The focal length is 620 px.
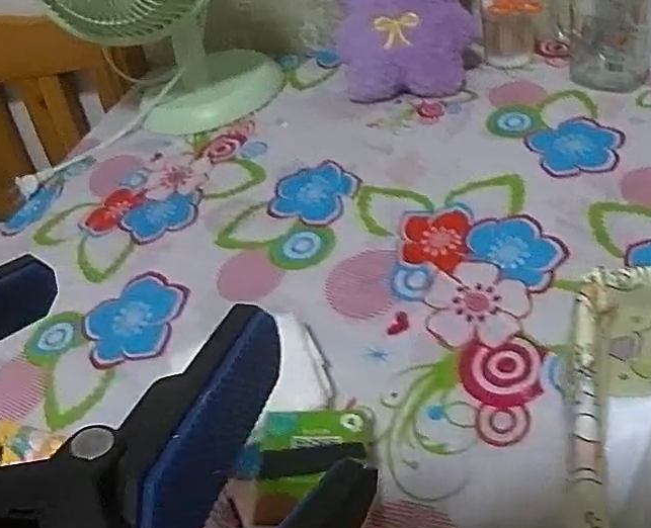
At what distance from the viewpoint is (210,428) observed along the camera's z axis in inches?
3.86

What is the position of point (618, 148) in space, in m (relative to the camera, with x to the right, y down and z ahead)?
(0.240, -0.093, 0.467)

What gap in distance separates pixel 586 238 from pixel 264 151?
30.7cm

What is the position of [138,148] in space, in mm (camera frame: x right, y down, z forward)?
(-202, -111, 632)

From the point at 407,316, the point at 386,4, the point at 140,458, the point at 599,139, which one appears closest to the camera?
the point at 140,458

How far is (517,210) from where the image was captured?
43.8 centimetres

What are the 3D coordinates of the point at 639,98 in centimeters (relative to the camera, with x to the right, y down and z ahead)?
(29.0, -15.1, 51.3)

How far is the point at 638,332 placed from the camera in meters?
0.254

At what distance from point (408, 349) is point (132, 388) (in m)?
0.181

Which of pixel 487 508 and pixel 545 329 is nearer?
pixel 487 508

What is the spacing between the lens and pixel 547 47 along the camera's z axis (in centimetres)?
63.1

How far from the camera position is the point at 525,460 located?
296mm

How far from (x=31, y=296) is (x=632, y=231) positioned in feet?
1.227

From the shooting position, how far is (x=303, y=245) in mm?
463

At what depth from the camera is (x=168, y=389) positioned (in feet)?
0.326

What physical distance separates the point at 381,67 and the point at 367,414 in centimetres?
36.2

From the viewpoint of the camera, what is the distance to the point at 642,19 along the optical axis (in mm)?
486

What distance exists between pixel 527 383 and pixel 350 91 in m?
0.377

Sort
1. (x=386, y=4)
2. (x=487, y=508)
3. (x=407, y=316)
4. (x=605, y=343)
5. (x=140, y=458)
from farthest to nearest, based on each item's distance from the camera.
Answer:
(x=386, y=4) → (x=407, y=316) → (x=487, y=508) → (x=605, y=343) → (x=140, y=458)

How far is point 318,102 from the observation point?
0.629 metres

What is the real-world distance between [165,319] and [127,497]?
0.362m

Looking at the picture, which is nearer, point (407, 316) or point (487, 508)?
point (487, 508)

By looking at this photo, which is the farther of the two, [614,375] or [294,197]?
[294,197]
